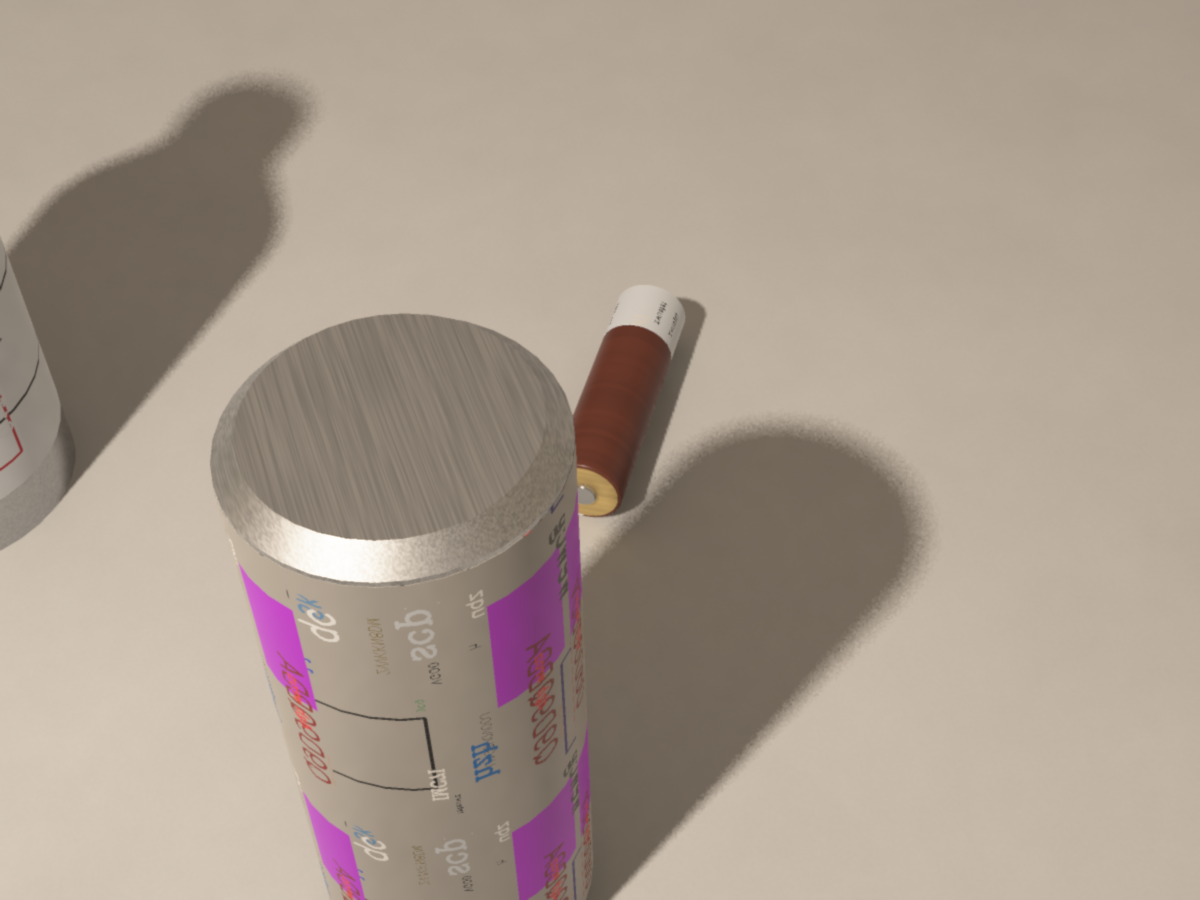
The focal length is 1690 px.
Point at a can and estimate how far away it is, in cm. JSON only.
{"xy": [418, 604], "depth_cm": 23.2}
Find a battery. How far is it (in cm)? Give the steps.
Pixel: (623, 394)
Edges: (583, 388), (652, 412)
Span in the image = √((652 - 583)² + (412 - 388)²) = 73 px
True span ≈ 1.8 cm
Distance = focal length × true span / span in the image = 1690 × 1.8 / 73 = 41.7 cm
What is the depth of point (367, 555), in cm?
22.8
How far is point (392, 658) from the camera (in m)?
0.24
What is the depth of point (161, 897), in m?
0.34
